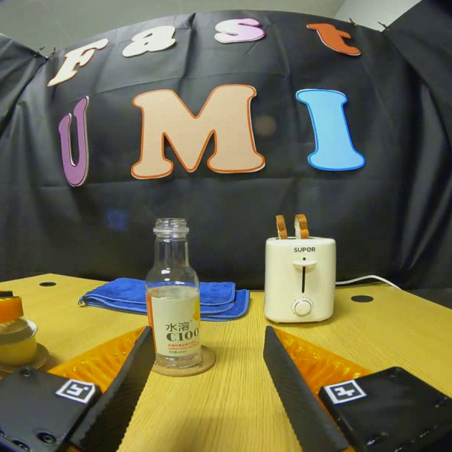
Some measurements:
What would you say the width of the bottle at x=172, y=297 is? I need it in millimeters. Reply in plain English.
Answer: Around 55 millimeters across.
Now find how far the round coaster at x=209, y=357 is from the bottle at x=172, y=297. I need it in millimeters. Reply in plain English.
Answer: I'd say 118 millimeters.
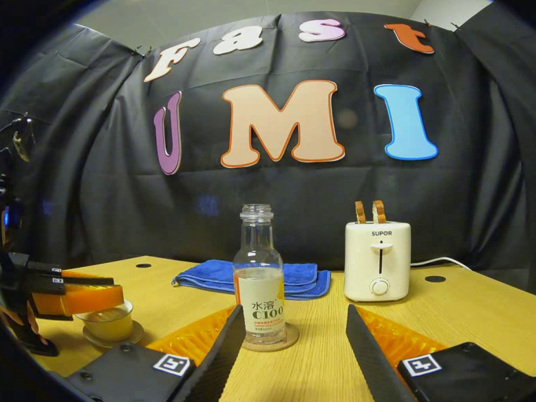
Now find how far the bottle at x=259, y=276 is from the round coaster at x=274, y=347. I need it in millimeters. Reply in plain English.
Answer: I'd say 109 millimeters.
